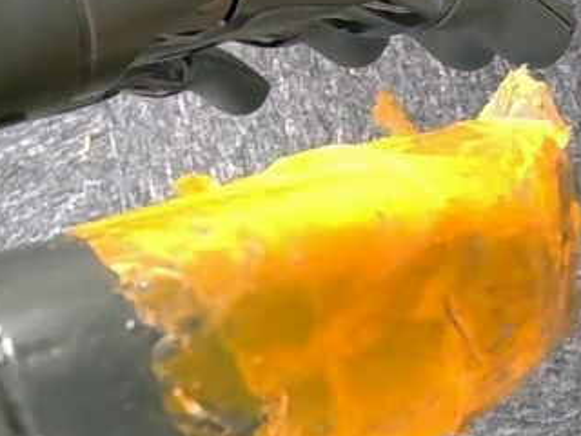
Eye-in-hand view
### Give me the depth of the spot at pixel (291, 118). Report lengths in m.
~0.74 meters

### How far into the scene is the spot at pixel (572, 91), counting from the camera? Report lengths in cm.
~61 centimeters

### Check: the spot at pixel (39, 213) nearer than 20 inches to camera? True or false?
false

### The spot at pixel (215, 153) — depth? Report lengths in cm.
~79 centimeters

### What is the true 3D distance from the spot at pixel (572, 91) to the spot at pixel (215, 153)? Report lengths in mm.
~345 millimeters

